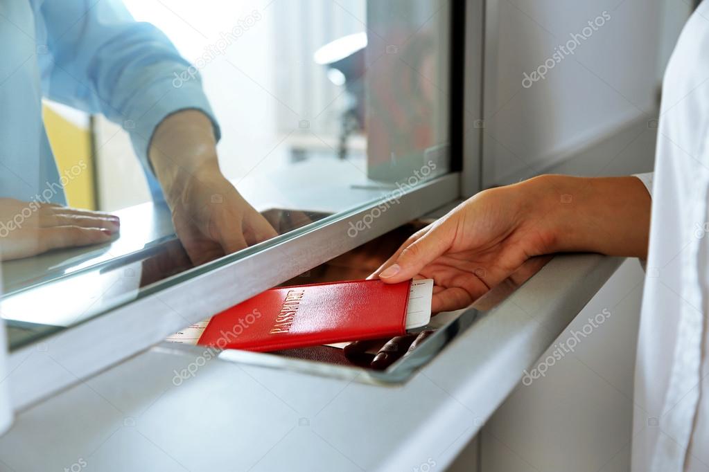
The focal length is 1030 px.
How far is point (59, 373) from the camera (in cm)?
48.9
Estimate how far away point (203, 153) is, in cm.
63.0
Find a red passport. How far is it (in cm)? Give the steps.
Location: (312, 316)
Endpoints: (199, 338), (407, 302)
Size in the image = √((407 − 199)² + (338 − 302)²) = 211 px
Physical size ≈ 12.5 cm
Distance from the camera = focal length × physical size / size in the image = 1030 × 12.5 / 211 = 61.0 cm
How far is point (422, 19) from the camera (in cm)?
89.7
